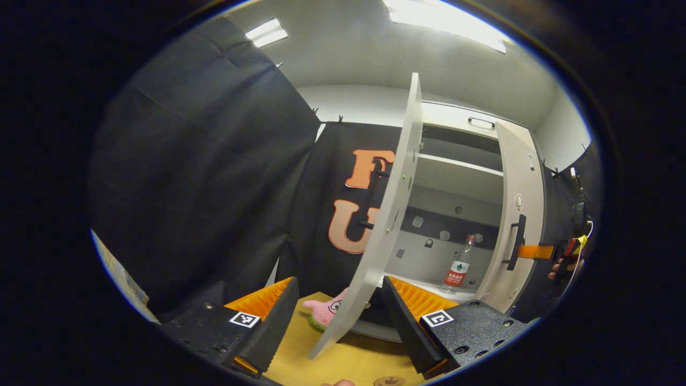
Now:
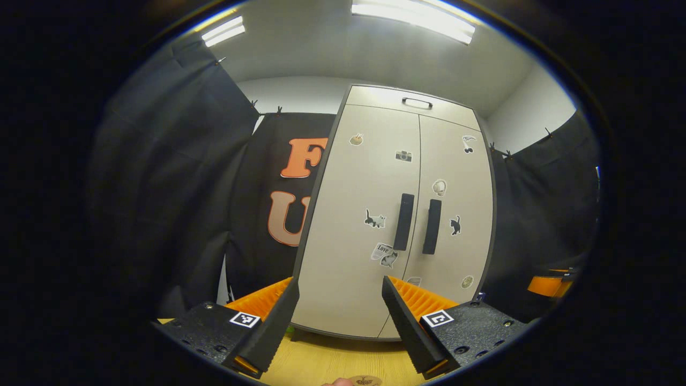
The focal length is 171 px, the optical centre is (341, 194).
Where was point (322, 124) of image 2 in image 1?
[385, 136]
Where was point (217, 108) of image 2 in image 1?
[280, 114]
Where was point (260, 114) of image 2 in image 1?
[322, 123]
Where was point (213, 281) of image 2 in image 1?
[261, 280]
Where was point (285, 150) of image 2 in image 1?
[349, 160]
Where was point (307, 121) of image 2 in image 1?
[371, 131]
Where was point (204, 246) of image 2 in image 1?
[258, 247]
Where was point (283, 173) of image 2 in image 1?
[347, 183]
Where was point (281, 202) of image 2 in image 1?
[344, 210]
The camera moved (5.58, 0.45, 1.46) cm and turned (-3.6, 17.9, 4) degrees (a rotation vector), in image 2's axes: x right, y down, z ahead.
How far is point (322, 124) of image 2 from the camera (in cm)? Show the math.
Same point in image 1: (385, 136)
Lens distortion: too large to triangulate
Depth by eye ≈ 100.2 cm
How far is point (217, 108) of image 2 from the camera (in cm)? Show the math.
Same point in image 1: (280, 114)
Lens distortion: too large to triangulate
Depth by eye ≈ 58.7 cm
